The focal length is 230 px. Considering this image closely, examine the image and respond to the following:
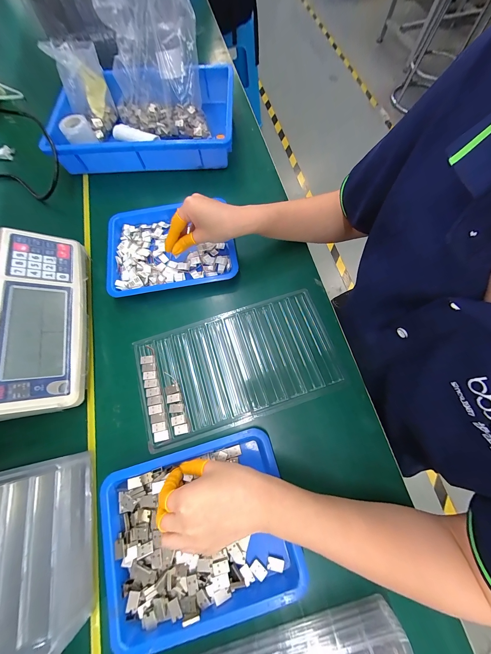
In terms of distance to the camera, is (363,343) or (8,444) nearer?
(363,343)

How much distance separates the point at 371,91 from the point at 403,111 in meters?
0.285

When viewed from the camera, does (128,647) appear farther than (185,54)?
No

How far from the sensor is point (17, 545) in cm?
27.6

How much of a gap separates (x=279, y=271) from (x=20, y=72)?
0.909m

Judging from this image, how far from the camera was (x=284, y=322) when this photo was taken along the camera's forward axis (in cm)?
37.6

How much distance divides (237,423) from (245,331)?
138mm

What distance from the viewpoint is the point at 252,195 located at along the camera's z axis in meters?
0.634

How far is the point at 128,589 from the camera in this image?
0.850 feet

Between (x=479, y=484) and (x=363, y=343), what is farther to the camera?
(x=363, y=343)

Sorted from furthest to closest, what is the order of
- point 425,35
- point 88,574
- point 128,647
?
point 425,35 > point 88,574 > point 128,647

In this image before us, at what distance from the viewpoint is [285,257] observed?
16.93 inches

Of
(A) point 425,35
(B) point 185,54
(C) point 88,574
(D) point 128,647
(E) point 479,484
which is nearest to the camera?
(E) point 479,484

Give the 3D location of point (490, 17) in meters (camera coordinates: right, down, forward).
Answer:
(1.268, -1.603, 1.202)

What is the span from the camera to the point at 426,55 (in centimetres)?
147.3

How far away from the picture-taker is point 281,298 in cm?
38.3

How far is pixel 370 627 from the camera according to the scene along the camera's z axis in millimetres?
234

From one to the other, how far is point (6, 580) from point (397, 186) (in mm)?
589

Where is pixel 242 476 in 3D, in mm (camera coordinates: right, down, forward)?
(-3, 157, 244)

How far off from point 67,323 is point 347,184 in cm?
46.6

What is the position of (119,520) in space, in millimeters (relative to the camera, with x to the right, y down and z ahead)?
(-153, 235, 282)

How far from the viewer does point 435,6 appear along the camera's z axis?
1.437m

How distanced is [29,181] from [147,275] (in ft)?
1.555
